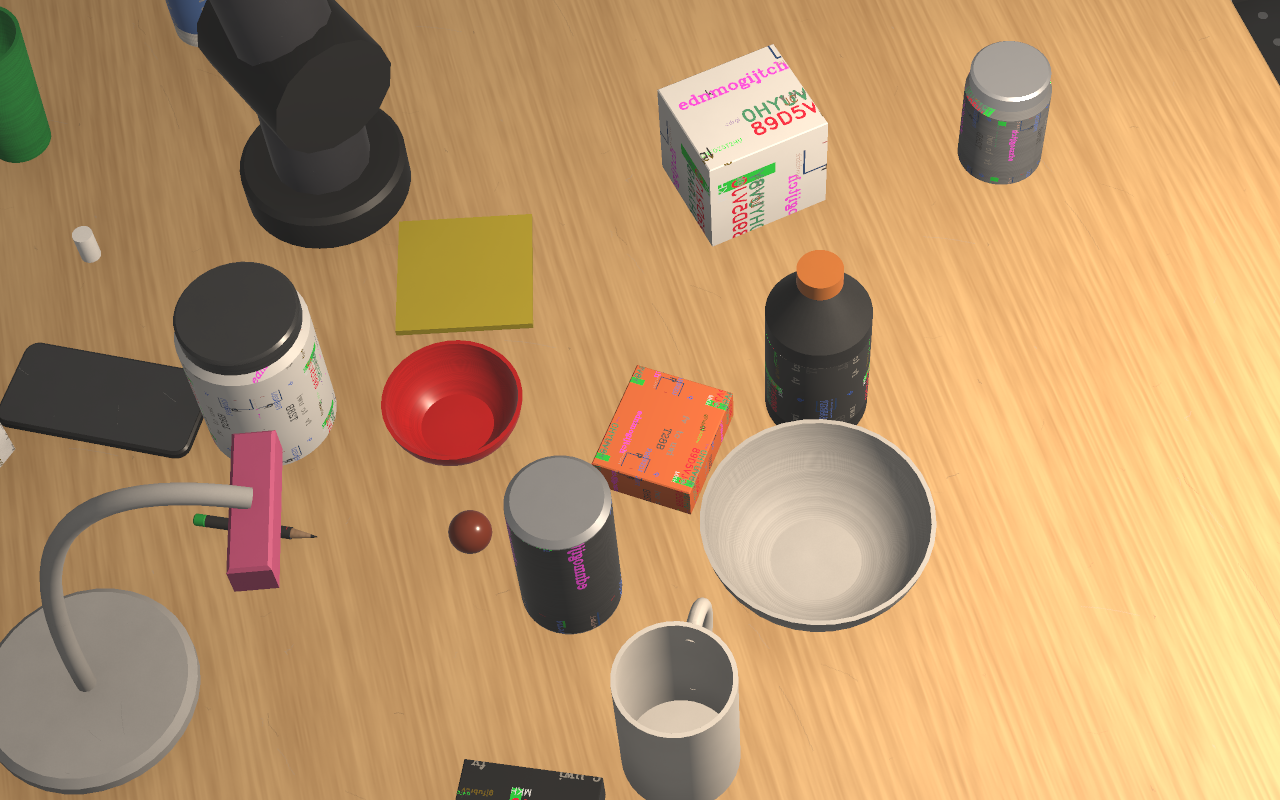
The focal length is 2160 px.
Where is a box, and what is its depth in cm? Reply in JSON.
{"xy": [664, 438], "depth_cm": 143.6}
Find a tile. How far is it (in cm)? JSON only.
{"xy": [465, 275], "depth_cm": 154.6}
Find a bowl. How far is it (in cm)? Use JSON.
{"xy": [817, 524], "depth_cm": 142.3}
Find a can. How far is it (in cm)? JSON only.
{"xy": [564, 543], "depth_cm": 129.2}
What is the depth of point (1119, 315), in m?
1.50
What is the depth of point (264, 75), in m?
1.43
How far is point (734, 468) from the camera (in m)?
1.40
